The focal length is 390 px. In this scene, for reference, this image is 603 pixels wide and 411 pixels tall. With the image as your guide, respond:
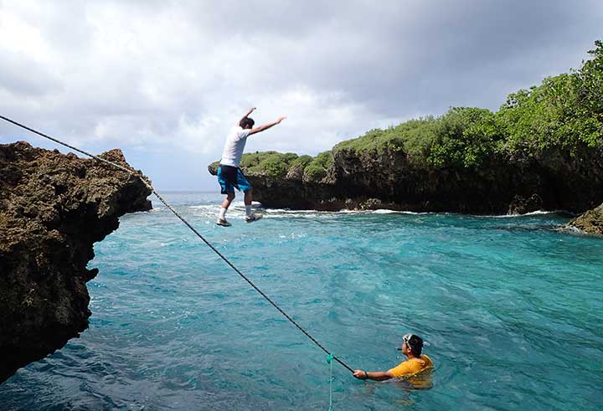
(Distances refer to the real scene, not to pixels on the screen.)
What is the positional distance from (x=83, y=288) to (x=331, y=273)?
9.89 meters

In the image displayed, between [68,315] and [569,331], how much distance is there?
9.91 meters

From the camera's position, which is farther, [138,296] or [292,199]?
[292,199]

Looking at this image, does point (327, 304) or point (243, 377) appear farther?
point (327, 304)

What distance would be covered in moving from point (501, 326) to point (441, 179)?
81.2ft

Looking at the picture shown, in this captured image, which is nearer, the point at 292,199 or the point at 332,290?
the point at 332,290

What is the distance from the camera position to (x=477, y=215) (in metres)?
31.2

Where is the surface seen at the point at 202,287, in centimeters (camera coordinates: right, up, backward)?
(-342, -283, -1345)

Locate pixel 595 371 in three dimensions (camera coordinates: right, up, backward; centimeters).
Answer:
(527, -298, -702)

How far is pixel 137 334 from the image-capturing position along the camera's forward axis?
30.3ft

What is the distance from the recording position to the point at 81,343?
843 cm

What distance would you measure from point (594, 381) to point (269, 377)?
5.65 meters

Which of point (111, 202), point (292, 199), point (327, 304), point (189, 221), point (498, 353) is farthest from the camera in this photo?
point (292, 199)

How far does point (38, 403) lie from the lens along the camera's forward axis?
602 centimetres

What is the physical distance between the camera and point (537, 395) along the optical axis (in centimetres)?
643

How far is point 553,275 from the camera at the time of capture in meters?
13.0

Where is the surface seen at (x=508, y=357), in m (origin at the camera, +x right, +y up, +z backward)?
(4.10, -3.01, -7.73)

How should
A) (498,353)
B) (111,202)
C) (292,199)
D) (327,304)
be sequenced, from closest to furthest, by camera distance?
1. (111,202)
2. (498,353)
3. (327,304)
4. (292,199)

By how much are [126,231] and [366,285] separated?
19.3m

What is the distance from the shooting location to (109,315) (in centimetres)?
1037

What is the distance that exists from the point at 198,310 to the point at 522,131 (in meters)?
25.7

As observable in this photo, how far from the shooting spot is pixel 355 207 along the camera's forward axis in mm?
37938

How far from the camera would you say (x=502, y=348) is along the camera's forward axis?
8.12 m
